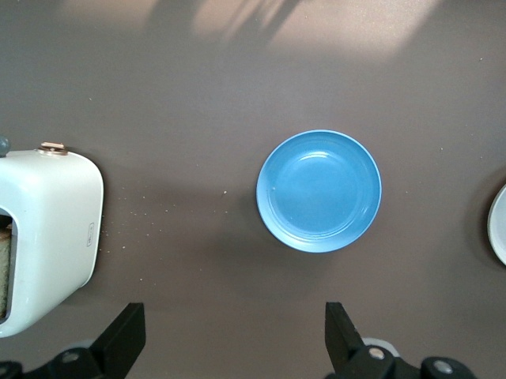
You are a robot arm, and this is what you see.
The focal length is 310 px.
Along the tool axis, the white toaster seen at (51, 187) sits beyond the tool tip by 20.7cm.
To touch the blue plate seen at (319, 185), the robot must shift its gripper 11.3cm to the right, 4.4cm up and 34.3cm forward.
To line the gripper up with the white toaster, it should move 23.6cm to the left and 5.1cm up.
